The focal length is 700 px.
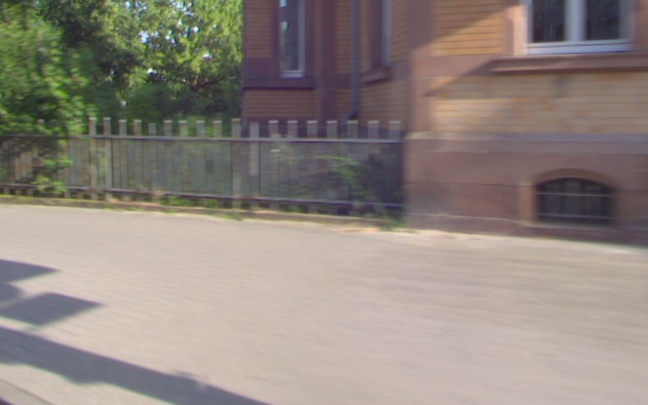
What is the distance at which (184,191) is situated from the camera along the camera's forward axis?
953 centimetres

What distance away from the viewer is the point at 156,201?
974cm

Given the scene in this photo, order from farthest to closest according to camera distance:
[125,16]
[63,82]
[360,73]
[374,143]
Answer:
[125,16] > [360,73] > [63,82] > [374,143]

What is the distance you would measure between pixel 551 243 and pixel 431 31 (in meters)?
2.57

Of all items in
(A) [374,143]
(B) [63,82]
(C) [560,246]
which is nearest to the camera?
(C) [560,246]

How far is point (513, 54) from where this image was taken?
7.59 metres

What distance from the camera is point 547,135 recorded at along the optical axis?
24.8 ft

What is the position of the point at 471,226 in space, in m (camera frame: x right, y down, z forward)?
(1.63, 0.24, 7.88)

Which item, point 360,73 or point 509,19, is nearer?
point 509,19

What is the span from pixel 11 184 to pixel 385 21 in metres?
6.57

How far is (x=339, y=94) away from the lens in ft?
37.5

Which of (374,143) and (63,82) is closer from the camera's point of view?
(374,143)

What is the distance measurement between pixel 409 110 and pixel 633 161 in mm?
2471

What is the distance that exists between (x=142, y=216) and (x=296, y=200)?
200 cm

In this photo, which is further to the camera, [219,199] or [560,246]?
[219,199]

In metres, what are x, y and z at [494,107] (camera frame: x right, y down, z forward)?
(1.88, -1.01, 7.75)

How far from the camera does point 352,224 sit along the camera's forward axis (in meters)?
8.43

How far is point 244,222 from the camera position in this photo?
28.5ft

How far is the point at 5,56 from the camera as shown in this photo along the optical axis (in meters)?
10.5

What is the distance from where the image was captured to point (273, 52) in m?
12.1

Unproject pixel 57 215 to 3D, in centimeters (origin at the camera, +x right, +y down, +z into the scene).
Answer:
(-351, 16, 928)

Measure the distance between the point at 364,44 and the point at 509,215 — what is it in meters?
4.33

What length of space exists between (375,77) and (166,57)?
32.1 metres
